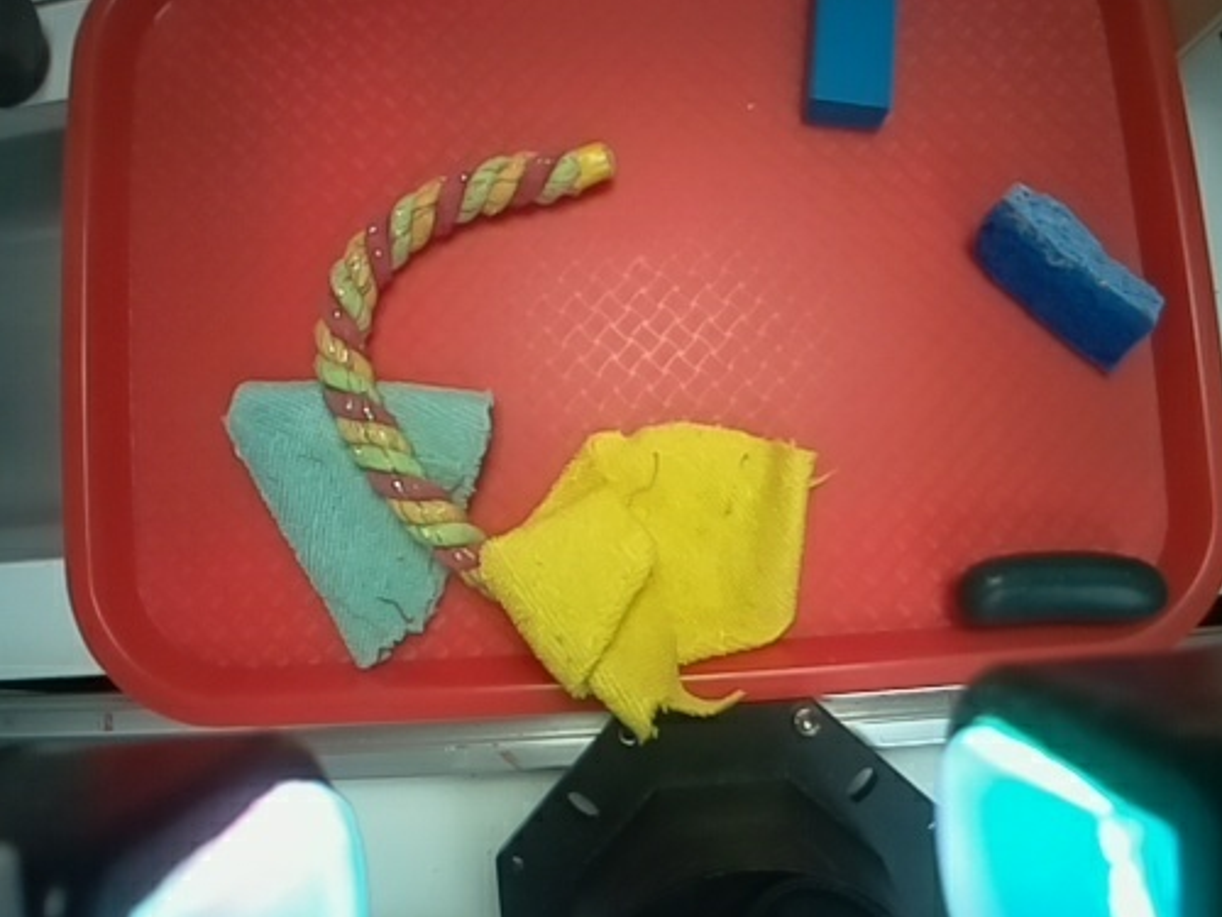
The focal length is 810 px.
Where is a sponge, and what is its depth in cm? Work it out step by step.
Pixel: (1069, 277)
Edge pixels: (993, 211), (1137, 343)
Apparent size = sqrt((1137 - 993)^2 + (343 - 211)^2) = 195 px
Real size: about 6.5 cm
Depth = focal length * real size / apparent size = 810 * 6.5 / 195 = 27.0 cm
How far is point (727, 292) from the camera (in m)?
0.275
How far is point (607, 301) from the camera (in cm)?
27.4
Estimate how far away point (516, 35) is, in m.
0.278
